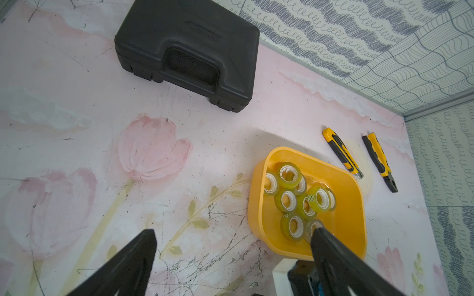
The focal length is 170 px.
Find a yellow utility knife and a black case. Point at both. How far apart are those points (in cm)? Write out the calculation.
Yellow utility knife: pixel (334, 141), depth ≈ 43.4 cm
Black case: pixel (185, 42), depth ≈ 28.0 cm
Difference across the image ≈ 37.8 cm
Depth difference = 43.4 − 28.0 = 15.4 cm
Total distance = √(difference across the image² + depth difference²) = √(37.8² + 15.4²) = 40.8 cm
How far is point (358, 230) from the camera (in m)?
0.337
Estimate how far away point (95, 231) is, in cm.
22.1
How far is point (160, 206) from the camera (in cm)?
25.8
